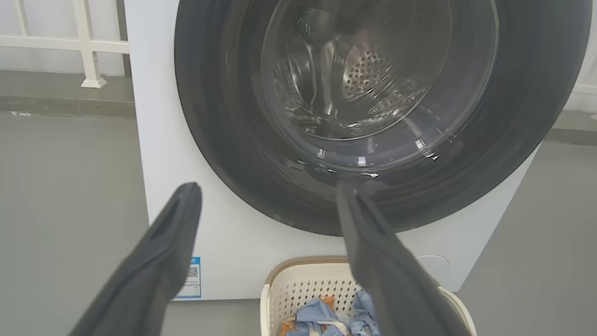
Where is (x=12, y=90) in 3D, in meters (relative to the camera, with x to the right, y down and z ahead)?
(-0.924, -0.247, 1.018)

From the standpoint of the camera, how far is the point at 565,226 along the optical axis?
97.9 centimetres

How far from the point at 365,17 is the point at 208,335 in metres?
0.547

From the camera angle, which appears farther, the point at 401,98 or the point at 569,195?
the point at 569,195

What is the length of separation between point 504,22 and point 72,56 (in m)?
1.249

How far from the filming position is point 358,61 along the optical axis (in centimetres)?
45.2

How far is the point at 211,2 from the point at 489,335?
28.57 inches

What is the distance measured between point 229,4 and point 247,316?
0.520m

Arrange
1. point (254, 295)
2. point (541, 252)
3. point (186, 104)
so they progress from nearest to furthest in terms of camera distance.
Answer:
1. point (186, 104)
2. point (254, 295)
3. point (541, 252)

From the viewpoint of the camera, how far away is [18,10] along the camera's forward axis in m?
0.901

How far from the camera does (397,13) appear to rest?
413 mm

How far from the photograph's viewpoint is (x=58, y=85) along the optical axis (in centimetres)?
107.1

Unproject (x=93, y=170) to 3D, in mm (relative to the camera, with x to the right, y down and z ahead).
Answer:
(-545, 8, 886)

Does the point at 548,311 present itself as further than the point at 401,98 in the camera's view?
Yes

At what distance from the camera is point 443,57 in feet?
1.490

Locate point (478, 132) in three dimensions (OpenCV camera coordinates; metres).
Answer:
(0.238, -0.047, 0.464)

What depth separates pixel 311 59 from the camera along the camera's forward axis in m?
0.437

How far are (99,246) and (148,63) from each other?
0.493 m

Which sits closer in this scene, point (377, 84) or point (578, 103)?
point (377, 84)

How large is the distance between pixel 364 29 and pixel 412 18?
60 millimetres

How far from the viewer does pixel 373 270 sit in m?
0.083

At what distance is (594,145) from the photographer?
1.379 metres

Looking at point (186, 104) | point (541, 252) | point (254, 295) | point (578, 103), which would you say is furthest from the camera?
point (578, 103)
